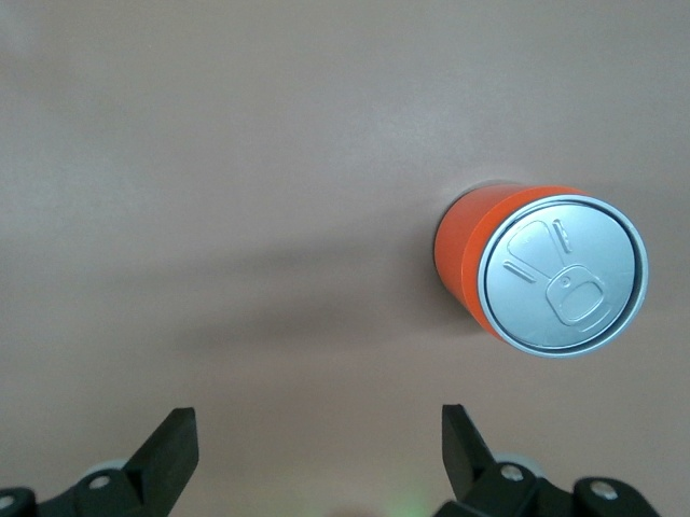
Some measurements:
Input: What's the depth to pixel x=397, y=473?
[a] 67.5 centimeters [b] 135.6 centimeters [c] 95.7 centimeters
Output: a
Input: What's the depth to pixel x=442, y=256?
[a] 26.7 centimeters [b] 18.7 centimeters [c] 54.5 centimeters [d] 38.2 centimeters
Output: c
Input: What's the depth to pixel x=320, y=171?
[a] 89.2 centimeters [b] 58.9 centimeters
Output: b
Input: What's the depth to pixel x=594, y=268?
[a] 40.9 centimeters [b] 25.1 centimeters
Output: a
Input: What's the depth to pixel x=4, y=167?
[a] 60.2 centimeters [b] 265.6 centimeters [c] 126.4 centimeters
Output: a
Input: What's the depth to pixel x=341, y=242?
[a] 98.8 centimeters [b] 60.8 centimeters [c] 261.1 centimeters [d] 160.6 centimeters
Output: b
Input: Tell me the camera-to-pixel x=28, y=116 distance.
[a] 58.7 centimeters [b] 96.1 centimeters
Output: a
